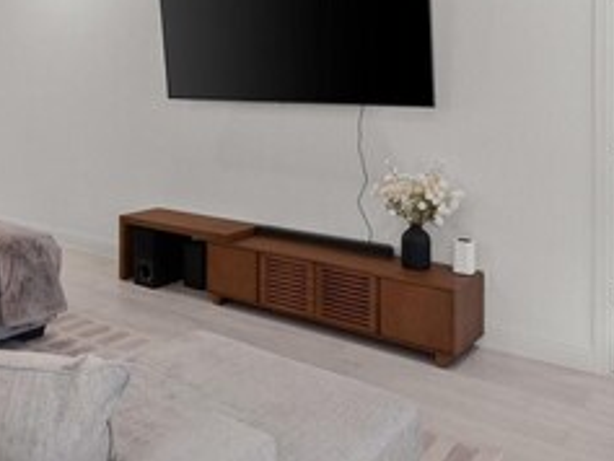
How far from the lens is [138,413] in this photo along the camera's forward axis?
55.3 inches

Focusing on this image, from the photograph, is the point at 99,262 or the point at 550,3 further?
the point at 99,262

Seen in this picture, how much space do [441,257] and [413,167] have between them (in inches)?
18.7

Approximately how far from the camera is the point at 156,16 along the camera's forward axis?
181 inches

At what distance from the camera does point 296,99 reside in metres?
3.93

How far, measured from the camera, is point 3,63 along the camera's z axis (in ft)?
18.2

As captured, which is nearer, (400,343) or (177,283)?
(400,343)

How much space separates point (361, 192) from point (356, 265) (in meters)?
0.51

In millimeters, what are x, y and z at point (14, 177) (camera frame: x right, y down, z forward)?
(-2485, -440, 5694)

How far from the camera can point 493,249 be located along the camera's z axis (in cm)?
370

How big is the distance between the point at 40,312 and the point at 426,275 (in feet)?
5.99

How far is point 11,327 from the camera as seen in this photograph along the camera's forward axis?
127 inches

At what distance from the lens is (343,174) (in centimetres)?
405

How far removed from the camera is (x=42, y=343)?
343 cm

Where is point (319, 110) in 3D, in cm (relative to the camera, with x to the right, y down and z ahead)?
(5, -70, 406)

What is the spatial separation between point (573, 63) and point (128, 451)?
111 inches

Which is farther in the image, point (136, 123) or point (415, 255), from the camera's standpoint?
point (136, 123)

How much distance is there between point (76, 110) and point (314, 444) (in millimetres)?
4165

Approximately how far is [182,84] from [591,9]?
2.32m

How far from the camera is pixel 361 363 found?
3.46 meters

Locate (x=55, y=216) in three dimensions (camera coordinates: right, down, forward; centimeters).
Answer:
(-201, -11, 546)
